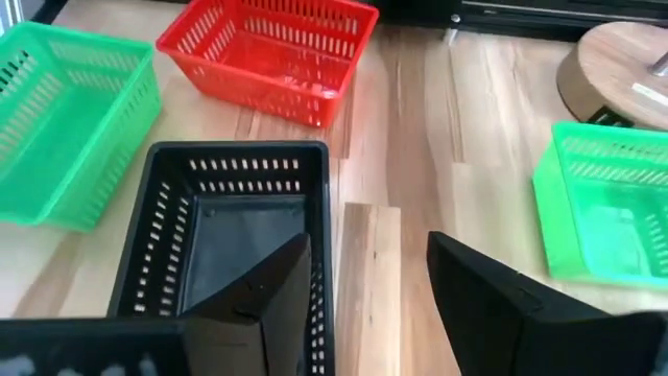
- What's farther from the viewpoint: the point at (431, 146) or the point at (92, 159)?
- the point at (431, 146)
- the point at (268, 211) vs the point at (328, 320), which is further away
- the point at (268, 211)
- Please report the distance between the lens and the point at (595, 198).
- 26.2 centimetres
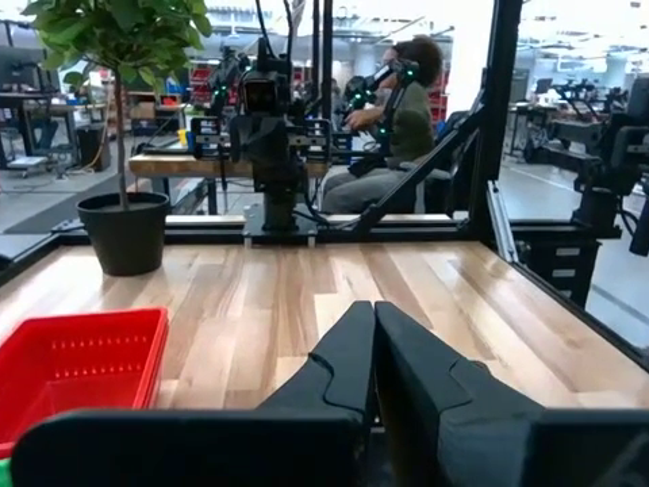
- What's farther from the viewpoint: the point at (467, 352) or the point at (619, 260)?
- the point at (619, 260)
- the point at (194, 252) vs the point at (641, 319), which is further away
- the point at (641, 319)
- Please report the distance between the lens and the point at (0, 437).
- 31.3 centimetres
